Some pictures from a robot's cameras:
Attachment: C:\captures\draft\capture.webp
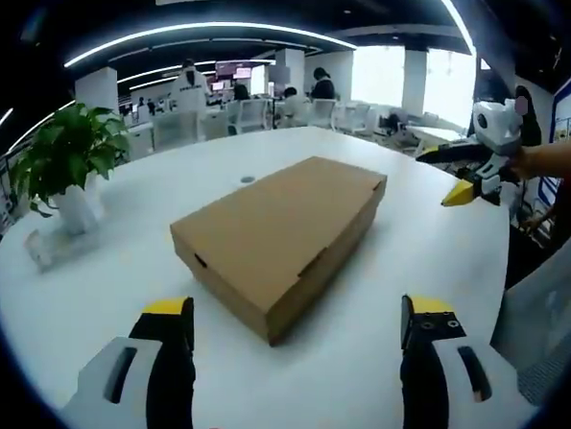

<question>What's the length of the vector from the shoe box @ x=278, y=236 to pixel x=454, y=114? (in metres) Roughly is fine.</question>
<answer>about 5.06 m</answer>
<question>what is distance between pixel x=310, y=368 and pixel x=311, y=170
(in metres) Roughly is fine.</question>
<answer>about 0.28 m</answer>
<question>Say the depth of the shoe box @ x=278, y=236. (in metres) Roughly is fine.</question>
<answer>about 0.19 m</answer>
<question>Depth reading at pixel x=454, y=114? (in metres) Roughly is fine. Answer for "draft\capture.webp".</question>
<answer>about 2.89 m</answer>
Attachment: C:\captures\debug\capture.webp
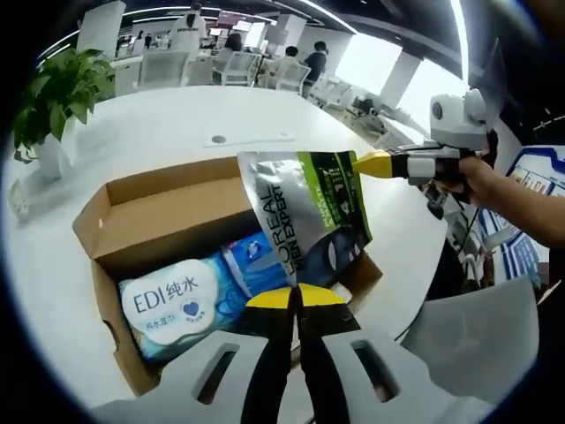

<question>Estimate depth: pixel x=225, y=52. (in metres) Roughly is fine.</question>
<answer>about 1.81 m</answer>
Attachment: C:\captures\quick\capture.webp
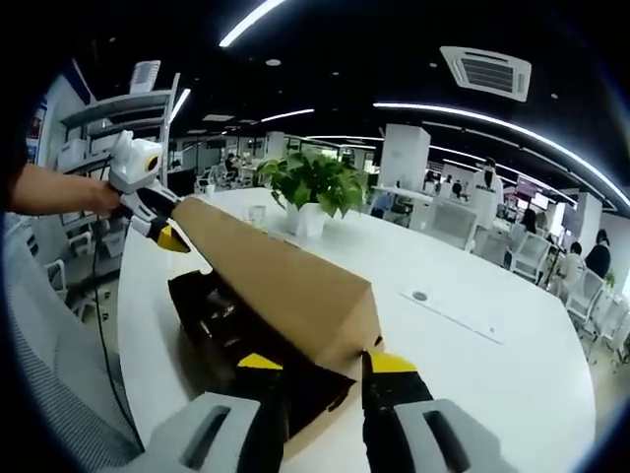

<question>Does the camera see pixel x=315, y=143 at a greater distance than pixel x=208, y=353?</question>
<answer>yes</answer>
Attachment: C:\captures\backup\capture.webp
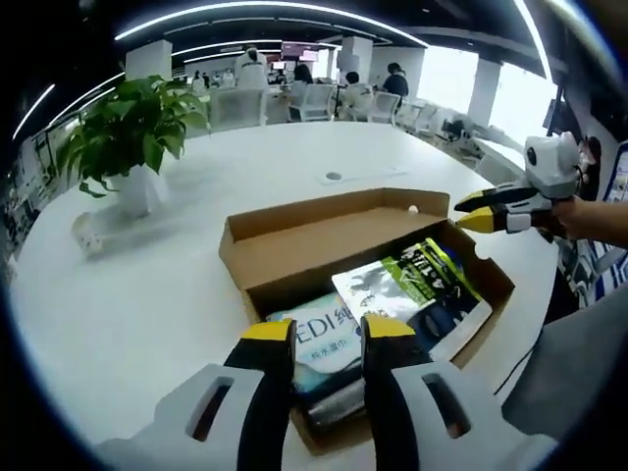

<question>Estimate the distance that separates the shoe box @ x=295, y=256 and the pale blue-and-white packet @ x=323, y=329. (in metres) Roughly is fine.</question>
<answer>about 0.08 m</answer>
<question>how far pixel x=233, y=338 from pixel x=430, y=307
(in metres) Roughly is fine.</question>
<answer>about 0.23 m</answer>
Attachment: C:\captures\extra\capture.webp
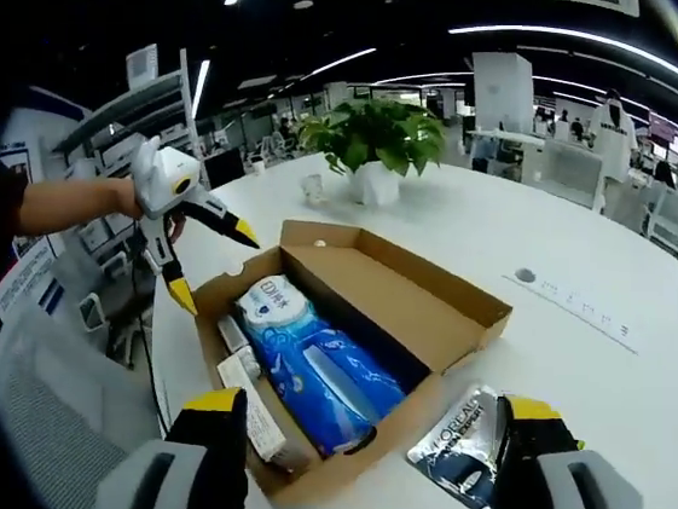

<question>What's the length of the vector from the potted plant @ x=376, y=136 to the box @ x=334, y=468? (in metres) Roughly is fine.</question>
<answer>about 0.62 m</answer>
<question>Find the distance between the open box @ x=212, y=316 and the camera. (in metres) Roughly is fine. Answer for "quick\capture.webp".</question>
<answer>about 0.24 m</answer>
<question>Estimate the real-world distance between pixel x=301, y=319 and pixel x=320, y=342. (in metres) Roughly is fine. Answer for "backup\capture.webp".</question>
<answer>about 0.03 m</answer>
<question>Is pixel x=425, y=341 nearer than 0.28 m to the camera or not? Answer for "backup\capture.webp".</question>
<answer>yes</answer>
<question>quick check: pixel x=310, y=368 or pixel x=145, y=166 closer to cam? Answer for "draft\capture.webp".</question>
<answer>pixel x=310, y=368</answer>
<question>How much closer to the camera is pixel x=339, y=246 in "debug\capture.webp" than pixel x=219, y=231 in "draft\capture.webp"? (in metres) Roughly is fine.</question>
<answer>0.03 m</answer>
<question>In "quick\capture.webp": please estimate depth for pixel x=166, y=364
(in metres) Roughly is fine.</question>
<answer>about 0.21 m</answer>
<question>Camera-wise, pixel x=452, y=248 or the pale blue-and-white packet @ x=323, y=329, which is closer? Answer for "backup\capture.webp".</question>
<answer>the pale blue-and-white packet @ x=323, y=329</answer>
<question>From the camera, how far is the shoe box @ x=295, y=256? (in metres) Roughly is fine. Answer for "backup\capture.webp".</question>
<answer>about 0.22 m</answer>
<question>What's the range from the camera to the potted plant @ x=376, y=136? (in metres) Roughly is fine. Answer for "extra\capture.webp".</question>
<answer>about 0.56 m</answer>
